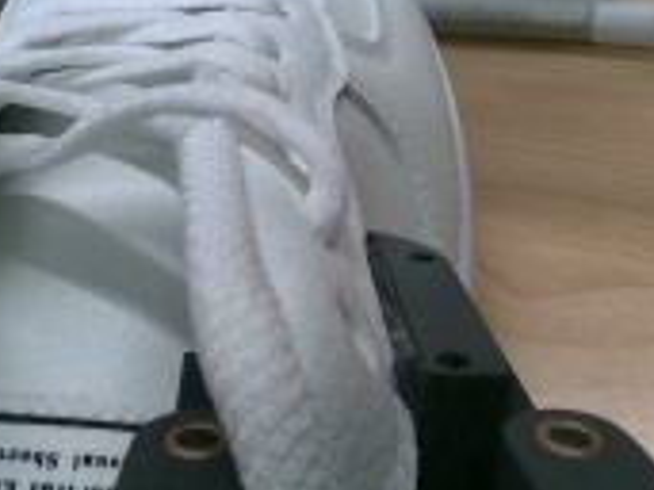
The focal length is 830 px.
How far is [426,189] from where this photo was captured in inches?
6.53

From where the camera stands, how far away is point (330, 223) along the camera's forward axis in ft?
0.311

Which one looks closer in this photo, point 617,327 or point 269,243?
point 269,243

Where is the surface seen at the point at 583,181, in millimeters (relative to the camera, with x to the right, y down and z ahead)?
(61, -15, 205)

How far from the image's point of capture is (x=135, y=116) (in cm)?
12.6

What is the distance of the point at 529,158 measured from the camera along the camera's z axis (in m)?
0.213

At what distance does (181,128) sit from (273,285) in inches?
1.77

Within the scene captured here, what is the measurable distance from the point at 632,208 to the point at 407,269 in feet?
0.377

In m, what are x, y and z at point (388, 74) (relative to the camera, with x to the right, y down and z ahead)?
(0.012, -0.036, 0.177)

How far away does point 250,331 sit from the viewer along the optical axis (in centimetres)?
7.4

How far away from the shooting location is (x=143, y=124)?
127 mm

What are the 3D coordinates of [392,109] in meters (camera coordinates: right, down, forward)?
(0.013, -0.027, 0.171)

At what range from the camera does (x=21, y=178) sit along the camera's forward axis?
144 mm

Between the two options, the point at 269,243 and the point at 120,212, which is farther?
the point at 120,212

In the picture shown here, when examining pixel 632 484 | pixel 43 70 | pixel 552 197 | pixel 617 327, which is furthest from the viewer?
pixel 552 197

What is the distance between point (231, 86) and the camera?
12.2cm

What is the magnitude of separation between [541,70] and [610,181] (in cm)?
4.1

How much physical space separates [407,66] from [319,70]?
0.031 m

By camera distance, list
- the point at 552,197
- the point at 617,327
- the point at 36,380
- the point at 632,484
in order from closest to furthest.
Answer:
the point at 632,484, the point at 36,380, the point at 617,327, the point at 552,197

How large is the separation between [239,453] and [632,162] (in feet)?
0.529

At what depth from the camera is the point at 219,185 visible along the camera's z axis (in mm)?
89

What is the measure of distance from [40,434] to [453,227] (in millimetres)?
87
